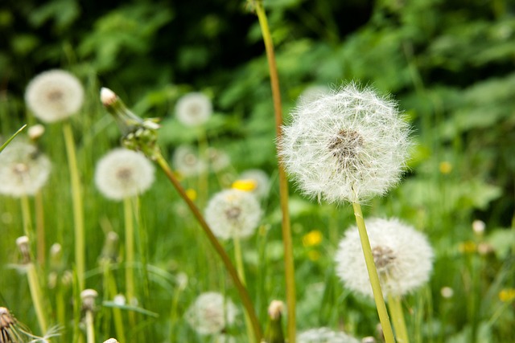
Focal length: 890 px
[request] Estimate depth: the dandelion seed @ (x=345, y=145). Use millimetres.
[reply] I'd estimate 368 mm.
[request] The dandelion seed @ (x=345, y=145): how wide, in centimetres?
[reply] I'd put it at 4.7 cm.
